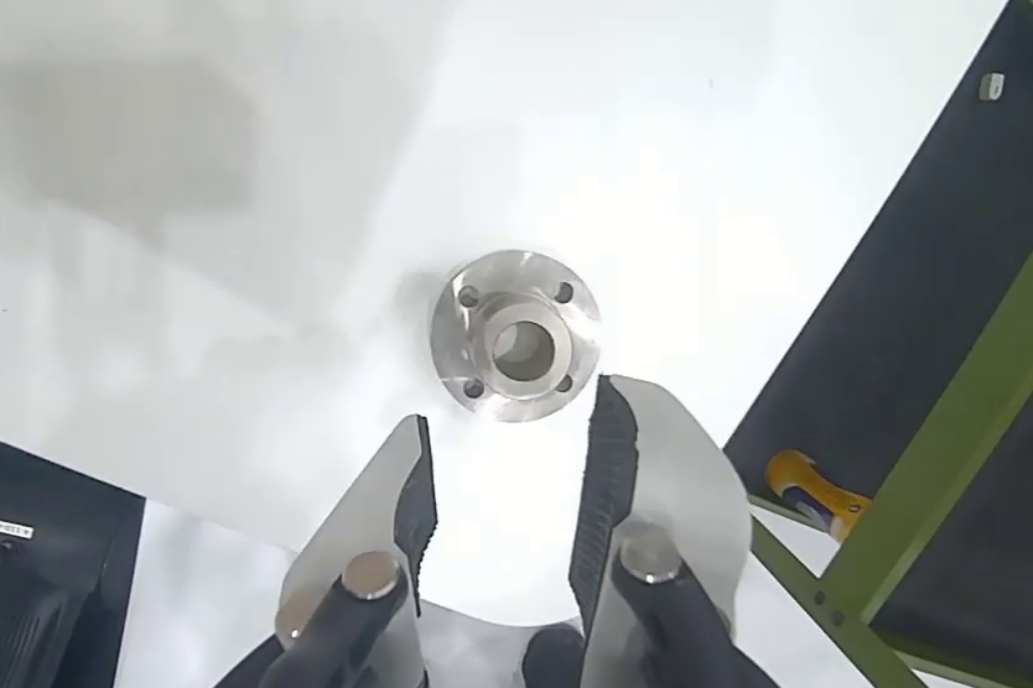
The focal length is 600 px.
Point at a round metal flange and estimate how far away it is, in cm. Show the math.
Location: (515, 328)
Endpoints: (515, 250), (515, 421)
Apparent size = 421 - 250 = 171 px
Physical size: about 5.6 cm
Distance = focal length * physical size / apparent size = 600 * 5.6 / 171 = 19.6 cm
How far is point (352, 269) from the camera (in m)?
0.187
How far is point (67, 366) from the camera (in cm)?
18.9
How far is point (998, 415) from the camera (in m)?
0.405
